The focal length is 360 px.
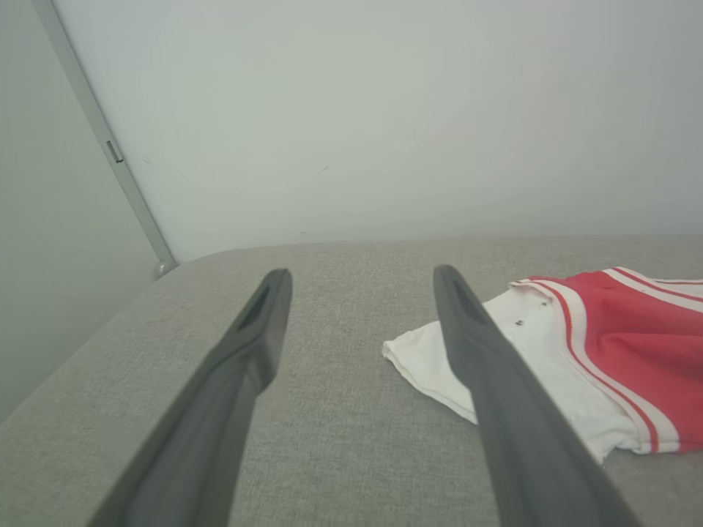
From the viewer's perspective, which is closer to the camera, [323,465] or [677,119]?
[323,465]

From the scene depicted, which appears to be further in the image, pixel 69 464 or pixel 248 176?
pixel 248 176

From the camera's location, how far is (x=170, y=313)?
14.14 inches

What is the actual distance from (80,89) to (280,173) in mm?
307

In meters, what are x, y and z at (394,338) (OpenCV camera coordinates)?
(0.031, 0.055, 0.266)

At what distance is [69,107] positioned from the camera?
51.7 cm

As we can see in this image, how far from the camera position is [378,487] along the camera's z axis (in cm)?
18.1

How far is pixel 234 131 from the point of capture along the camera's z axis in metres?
0.546

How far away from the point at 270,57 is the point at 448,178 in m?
0.292

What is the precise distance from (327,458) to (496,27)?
47.2cm

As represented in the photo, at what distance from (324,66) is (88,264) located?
0.449 metres

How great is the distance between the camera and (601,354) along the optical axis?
206mm

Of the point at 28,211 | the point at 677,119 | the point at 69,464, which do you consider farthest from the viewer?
the point at 28,211

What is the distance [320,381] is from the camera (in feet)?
0.800

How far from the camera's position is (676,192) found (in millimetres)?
447

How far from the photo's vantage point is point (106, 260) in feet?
1.923

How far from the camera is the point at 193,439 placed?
6.1cm

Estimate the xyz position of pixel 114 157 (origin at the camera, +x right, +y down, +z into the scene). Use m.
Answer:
(-0.380, -0.171, 0.592)

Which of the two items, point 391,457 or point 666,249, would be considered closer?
point 391,457

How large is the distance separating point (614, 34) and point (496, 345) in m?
0.494

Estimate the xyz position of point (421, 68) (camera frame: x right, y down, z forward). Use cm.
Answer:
(8.8, -24.8, 44.3)

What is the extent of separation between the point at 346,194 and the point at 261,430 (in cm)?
40.2

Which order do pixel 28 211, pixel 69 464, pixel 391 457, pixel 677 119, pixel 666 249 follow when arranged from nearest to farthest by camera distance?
pixel 391 457
pixel 69 464
pixel 666 249
pixel 677 119
pixel 28 211
